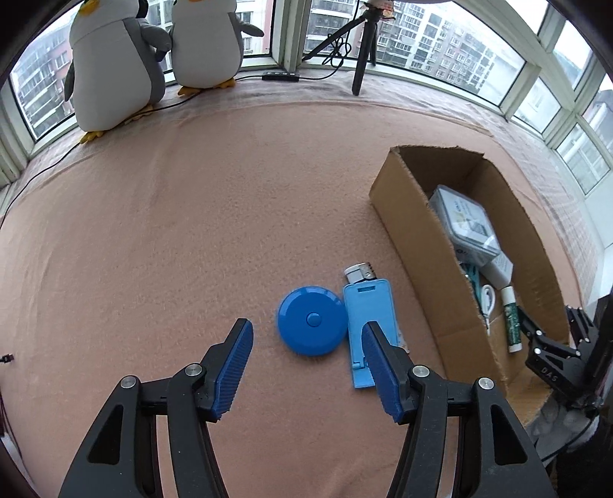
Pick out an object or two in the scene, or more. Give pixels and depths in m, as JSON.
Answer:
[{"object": "blue round disc", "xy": [312, 321], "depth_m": 0.158}, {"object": "counter", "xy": [192, 230], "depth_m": 0.190}, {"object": "cardboard box", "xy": [418, 245], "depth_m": 0.170}]

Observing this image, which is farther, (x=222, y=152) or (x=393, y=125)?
(x=393, y=125)

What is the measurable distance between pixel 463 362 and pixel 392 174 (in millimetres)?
160

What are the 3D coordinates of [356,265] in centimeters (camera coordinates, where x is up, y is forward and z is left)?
(-0.4, 18.4, -3.8)

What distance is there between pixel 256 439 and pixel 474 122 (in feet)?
2.40

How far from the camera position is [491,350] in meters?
0.11

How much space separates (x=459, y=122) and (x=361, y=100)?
261mm

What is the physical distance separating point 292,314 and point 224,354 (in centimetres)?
7.8

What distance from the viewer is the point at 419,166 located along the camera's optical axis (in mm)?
202

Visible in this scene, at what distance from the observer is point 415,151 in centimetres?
18.3

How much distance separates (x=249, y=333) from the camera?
0.11m

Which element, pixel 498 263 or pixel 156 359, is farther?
pixel 498 263

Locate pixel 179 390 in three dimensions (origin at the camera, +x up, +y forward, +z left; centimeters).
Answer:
(-4.3, 6.0, 4.2)

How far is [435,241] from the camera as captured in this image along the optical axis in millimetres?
148

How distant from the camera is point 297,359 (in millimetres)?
158

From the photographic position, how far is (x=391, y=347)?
90mm

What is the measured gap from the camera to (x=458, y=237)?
162 millimetres

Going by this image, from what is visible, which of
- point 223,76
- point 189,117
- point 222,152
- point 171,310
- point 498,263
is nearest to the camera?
point 171,310
